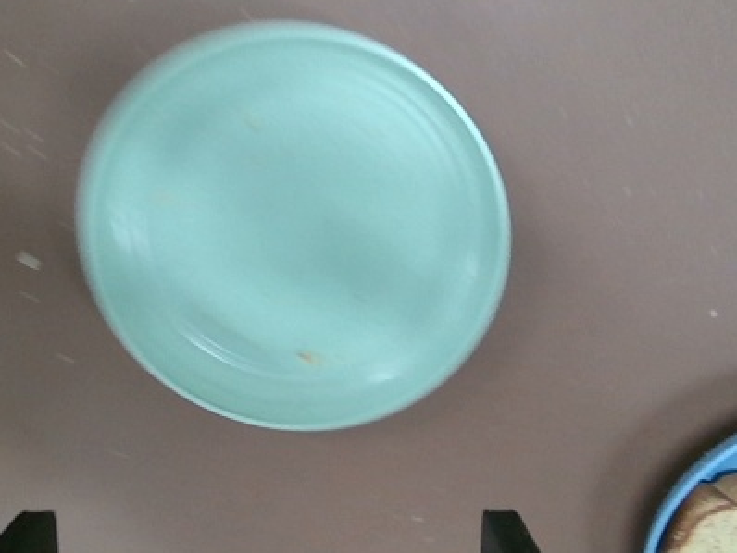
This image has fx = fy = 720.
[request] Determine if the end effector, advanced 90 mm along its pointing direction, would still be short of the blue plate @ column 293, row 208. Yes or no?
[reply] yes
